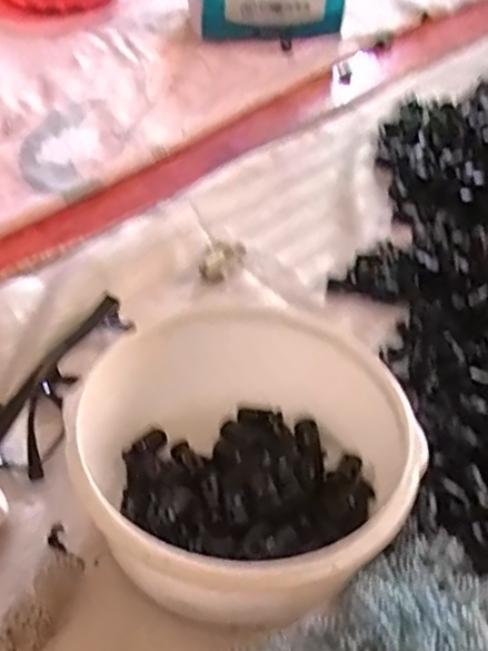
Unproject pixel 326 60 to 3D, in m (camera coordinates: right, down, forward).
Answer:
(0.083, -0.268, 0.778)

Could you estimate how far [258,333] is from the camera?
0.406m

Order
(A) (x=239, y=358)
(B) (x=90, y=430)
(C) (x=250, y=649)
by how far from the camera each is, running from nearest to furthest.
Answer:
(C) (x=250, y=649) < (B) (x=90, y=430) < (A) (x=239, y=358)

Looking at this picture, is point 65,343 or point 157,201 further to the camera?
point 157,201

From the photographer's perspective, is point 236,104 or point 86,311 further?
point 236,104

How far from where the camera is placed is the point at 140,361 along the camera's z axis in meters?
0.383

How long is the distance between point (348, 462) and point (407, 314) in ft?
0.470

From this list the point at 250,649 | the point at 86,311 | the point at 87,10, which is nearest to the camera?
the point at 250,649

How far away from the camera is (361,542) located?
0.302 m

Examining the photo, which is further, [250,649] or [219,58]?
[219,58]

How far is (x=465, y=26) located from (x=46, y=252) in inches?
23.02

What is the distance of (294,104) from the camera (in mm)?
723

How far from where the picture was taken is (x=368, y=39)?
2.664ft

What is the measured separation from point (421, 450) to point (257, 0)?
0.582 metres

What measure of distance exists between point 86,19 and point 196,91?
235 mm

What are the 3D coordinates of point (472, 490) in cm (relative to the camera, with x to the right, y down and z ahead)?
(11.9, 8.5, 38.0)

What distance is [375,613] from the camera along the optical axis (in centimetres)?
33.3

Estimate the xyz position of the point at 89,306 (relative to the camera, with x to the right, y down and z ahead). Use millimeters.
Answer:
(-98, -12, 464)

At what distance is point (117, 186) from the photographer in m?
0.598

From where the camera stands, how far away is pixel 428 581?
1.152 feet

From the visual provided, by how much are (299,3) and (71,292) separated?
44.3cm

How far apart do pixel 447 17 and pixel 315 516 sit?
702 mm

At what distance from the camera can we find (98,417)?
375mm
